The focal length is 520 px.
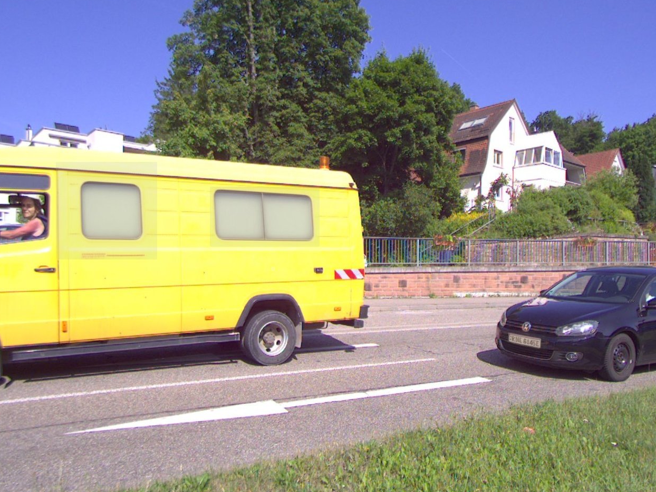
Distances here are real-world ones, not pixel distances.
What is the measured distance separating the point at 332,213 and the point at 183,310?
2.64 metres

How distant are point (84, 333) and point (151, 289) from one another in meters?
0.89

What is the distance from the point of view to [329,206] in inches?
310

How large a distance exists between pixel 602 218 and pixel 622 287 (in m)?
27.2

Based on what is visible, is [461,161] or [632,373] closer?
[632,373]

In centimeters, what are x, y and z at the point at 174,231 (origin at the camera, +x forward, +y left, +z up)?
(666, 196, 17)

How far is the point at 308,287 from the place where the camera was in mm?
7611

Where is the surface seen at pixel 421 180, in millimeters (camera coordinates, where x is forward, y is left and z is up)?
(33831, -6066, 4085)

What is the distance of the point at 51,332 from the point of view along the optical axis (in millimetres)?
5966

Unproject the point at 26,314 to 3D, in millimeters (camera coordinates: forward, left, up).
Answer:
(5829, 3376, -730)

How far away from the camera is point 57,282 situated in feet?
19.6

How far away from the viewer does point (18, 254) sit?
5.78 m

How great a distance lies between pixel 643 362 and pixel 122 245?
7.42m

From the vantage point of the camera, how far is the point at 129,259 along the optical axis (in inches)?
252

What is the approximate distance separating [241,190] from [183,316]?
1802 mm

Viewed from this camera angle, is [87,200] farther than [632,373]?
Yes

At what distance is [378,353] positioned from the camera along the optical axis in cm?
810

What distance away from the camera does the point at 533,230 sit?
2882 cm

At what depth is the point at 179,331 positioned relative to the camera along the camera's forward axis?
22.4ft

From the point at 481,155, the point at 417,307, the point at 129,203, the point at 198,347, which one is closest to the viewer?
the point at 129,203

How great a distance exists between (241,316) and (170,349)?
1860 mm

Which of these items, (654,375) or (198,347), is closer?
(654,375)

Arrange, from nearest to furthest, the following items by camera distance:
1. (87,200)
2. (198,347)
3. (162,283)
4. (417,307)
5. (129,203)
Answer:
(162,283), (129,203), (87,200), (198,347), (417,307)
